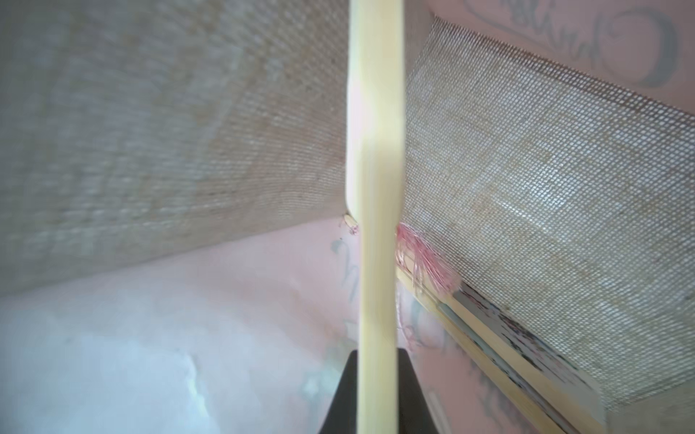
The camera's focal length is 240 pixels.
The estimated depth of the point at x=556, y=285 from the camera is 7.7 inches.
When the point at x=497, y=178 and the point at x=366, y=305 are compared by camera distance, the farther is the point at x=497, y=178.
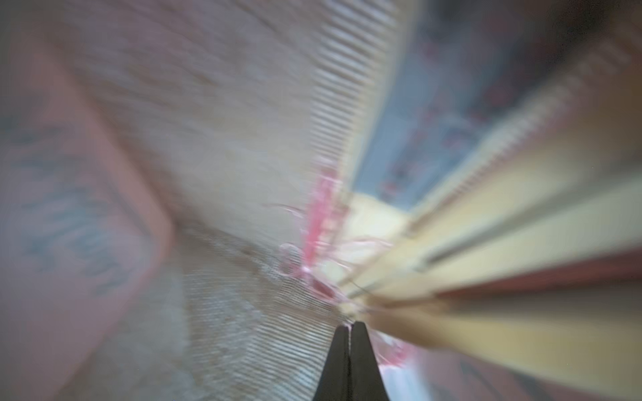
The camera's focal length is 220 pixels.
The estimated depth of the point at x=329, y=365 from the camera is 2.7 inches.
